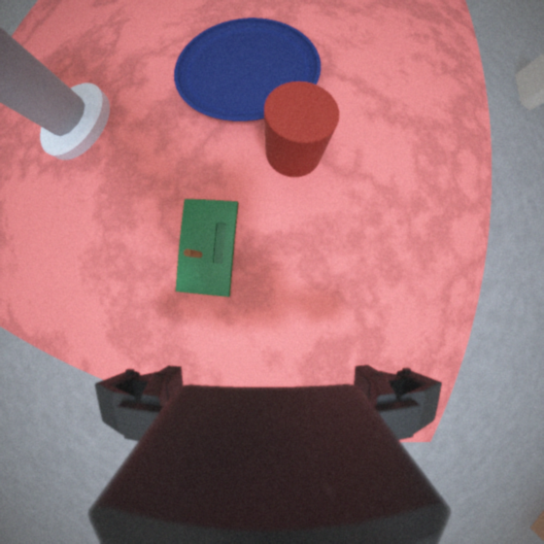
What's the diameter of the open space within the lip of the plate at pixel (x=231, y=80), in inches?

5.5 inches

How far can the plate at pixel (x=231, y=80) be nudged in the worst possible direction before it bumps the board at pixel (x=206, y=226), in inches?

2.9 inches

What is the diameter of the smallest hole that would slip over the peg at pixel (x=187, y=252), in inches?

0.2 inches

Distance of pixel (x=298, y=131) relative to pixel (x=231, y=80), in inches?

5.2 inches

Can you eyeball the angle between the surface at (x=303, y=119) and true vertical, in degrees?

90°

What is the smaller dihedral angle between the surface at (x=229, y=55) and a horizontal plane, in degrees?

0°

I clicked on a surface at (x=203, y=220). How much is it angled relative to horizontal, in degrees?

0°

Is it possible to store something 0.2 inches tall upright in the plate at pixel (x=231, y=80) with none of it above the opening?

Yes

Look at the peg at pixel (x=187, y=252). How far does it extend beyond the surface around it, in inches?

1.4 inches

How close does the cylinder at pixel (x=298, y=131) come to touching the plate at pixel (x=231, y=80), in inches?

0.4 inches

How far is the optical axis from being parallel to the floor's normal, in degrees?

1°

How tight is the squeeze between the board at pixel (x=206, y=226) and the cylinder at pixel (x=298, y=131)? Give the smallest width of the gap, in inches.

1.7 inches

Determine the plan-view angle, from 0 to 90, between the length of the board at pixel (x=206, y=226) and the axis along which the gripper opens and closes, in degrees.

85°

